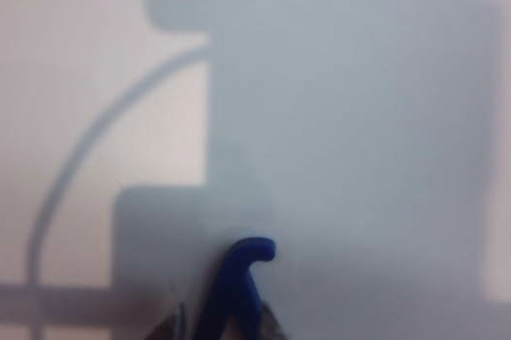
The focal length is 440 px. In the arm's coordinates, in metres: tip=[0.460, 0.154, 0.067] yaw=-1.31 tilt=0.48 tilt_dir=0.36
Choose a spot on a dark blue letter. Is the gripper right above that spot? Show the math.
Dark blue letter: pixel (234, 294)
Going straight down, the gripper lands at: (234, 271)
Offset right in the image ≈ -0.001 m
Offset up in the image ≈ -0.006 m
Image right, in the arm's axes = (cos(yaw), sin(yaw)) = (cos(-1.31), sin(-1.31)) = (0.258, -0.966)
Image up, in the arm's axes = (-sin(yaw), cos(yaw)) = (0.966, 0.258)
Move = offset right · image right + offset up · image up = -0.001 · (0.258, -0.966) + (-0.006) · (0.966, 0.258) = (-0.006, -0.001) m
New position = tip + move = (0.460, 0.154) + (-0.006, -0.001) = (0.454, 0.153) m
Distance to move = √((-0.006)² + (-0.001)²) = 0.006 m
Lined up (within 0.02 m)? 0.006 < 0.02, so yes
